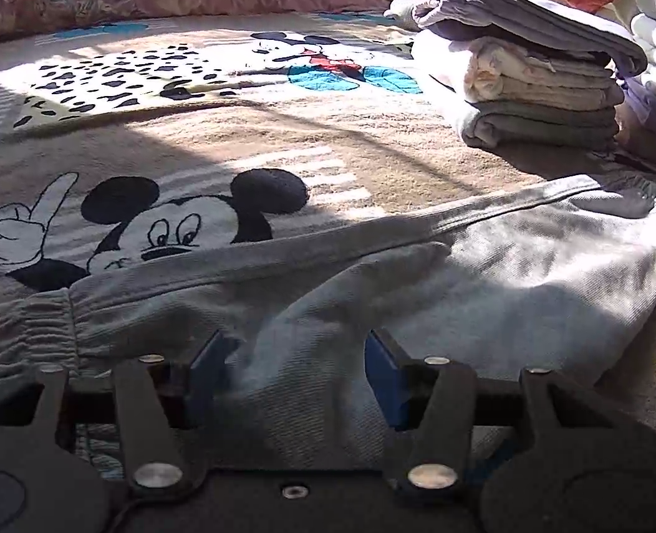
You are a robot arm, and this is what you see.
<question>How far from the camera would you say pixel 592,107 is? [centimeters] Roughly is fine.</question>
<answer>45 cm</answer>
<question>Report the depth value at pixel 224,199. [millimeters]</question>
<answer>314 mm</answer>
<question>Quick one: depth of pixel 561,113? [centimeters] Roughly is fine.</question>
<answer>44 cm</answer>
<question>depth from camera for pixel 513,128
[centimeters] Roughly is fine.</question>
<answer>43 cm</answer>
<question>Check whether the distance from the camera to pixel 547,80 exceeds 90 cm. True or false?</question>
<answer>false</answer>
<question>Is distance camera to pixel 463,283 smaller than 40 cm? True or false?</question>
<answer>true</answer>
